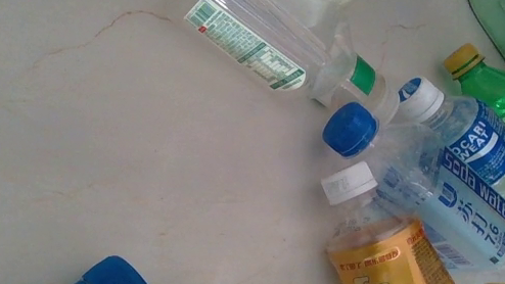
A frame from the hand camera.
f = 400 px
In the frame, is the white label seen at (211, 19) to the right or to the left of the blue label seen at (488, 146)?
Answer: left
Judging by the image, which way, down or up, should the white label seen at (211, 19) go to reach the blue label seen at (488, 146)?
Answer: down
